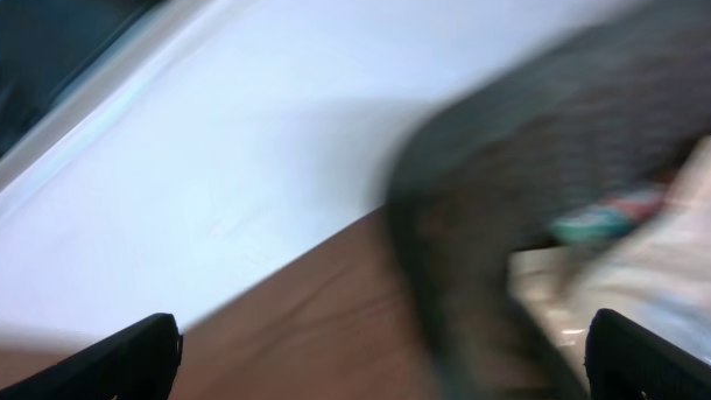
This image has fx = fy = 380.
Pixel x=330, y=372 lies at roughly 0.524 m from the camera.
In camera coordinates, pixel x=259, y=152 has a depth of 0.453 m.
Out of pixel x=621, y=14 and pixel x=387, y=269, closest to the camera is pixel x=621, y=14.
